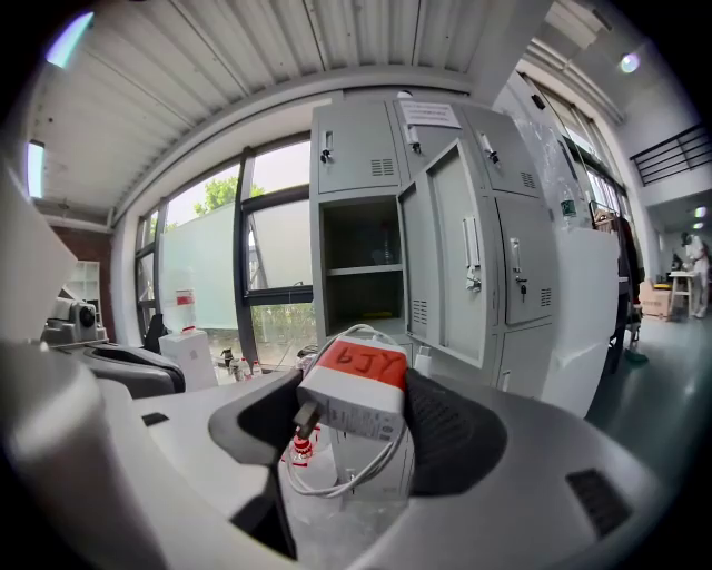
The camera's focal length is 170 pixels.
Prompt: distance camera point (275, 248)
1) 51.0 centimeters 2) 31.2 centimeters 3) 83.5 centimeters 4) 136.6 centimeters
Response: 4) 136.6 centimeters

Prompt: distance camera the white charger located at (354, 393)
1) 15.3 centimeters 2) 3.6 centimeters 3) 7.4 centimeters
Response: 3) 7.4 centimeters

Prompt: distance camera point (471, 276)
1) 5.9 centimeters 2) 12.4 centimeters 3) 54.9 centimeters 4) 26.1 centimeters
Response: 4) 26.1 centimeters

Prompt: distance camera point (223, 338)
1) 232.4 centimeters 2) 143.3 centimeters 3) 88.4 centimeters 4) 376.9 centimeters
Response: 2) 143.3 centimeters

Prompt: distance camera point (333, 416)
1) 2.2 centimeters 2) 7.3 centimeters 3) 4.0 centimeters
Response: 2) 7.3 centimeters

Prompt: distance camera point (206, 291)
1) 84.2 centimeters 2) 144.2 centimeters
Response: 2) 144.2 centimeters

